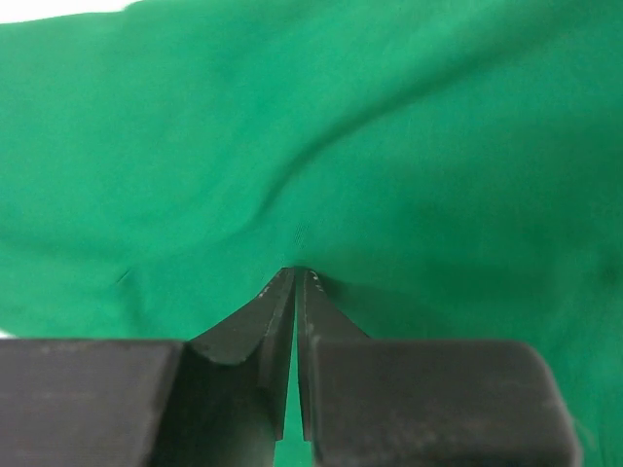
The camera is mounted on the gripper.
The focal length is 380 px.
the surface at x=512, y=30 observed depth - 9 cm
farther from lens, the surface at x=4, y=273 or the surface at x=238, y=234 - the surface at x=4, y=273
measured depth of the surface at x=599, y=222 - 10 cm
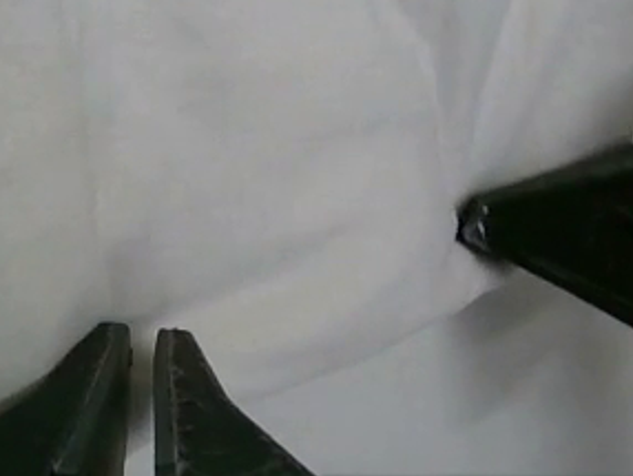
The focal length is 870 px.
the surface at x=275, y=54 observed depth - 18 cm
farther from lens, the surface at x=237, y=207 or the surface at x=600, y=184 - the surface at x=600, y=184
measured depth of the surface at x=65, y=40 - 14 cm
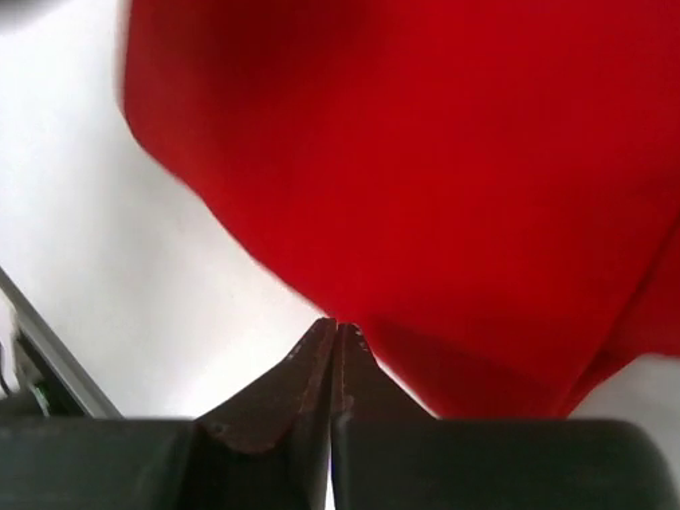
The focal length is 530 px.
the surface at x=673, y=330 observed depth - 14 cm
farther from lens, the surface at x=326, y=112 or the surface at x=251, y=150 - the surface at x=251, y=150
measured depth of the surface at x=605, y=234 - 14 cm
